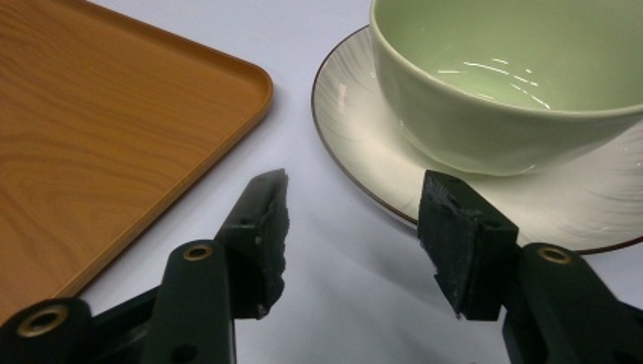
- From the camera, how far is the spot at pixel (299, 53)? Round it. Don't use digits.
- Twenty-six centimetres.
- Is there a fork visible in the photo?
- No, there is not.
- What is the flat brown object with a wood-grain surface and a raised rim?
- A tray
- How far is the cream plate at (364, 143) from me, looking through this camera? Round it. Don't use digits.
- Nineteen centimetres.
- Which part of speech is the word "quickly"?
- An adverb
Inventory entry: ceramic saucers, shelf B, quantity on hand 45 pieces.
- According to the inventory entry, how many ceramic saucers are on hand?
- There are 45 pieces on hand.
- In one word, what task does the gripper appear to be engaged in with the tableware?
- Grasping
